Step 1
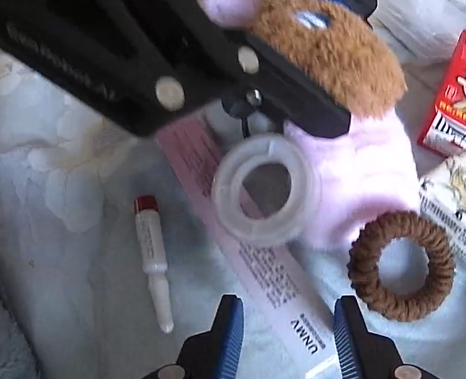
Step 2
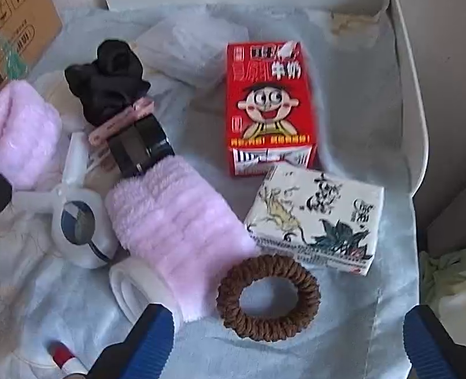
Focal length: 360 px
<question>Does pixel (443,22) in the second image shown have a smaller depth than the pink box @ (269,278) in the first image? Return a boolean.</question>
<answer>false</answer>
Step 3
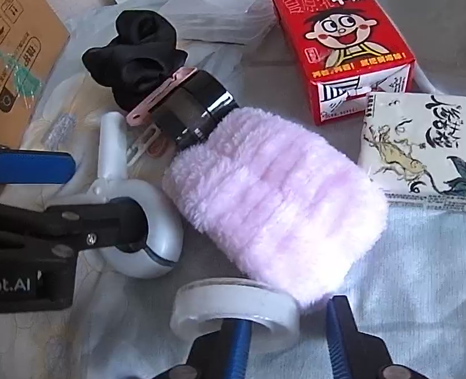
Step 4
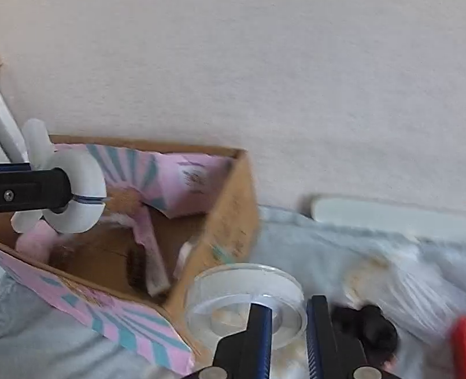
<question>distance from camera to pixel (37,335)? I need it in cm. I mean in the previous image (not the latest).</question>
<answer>~17.0 cm</answer>
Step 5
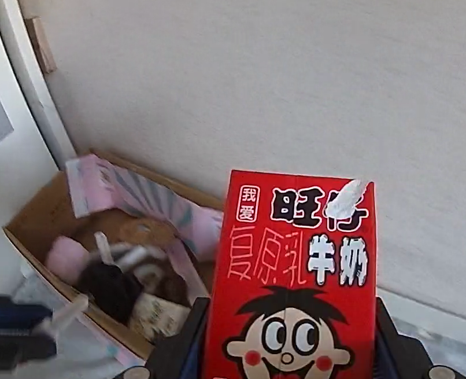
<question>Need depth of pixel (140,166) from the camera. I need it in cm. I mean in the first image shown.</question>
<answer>~18.5 cm</answer>
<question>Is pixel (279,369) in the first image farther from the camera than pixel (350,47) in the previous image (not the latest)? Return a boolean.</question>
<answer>false</answer>
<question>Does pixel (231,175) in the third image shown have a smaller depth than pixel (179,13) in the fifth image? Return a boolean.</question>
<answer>true</answer>
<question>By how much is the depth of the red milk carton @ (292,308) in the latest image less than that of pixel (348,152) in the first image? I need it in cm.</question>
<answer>4.4 cm</answer>
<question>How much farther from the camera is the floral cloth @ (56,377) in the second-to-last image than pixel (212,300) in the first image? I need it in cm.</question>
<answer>17.4 cm</answer>
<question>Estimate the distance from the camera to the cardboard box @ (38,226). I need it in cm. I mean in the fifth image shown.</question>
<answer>~43.8 cm</answer>
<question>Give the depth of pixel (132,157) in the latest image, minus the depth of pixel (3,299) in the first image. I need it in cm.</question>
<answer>29.9 cm</answer>
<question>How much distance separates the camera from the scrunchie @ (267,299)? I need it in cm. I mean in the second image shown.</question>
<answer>~17.7 cm</answer>
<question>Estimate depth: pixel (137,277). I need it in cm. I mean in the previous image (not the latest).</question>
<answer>~37.9 cm</answer>
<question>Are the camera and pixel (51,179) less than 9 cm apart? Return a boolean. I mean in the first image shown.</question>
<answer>false</answer>
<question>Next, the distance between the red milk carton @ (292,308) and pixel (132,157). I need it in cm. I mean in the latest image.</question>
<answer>~40.7 cm</answer>
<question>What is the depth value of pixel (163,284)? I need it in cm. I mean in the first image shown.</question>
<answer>~15.0 cm</answer>
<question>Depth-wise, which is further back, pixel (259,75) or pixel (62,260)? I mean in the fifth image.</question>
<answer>pixel (62,260)</answer>
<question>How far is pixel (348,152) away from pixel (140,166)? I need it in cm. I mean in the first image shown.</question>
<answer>~10.8 cm</answer>
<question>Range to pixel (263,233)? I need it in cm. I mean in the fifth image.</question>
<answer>~10.0 cm</answer>
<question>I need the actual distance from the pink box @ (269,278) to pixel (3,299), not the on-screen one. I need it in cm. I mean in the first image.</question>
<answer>~14.8 cm</answer>
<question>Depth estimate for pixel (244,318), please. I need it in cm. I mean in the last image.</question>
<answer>~8.9 cm</answer>
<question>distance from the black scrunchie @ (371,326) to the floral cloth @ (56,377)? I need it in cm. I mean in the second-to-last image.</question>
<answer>~33.4 cm</answer>
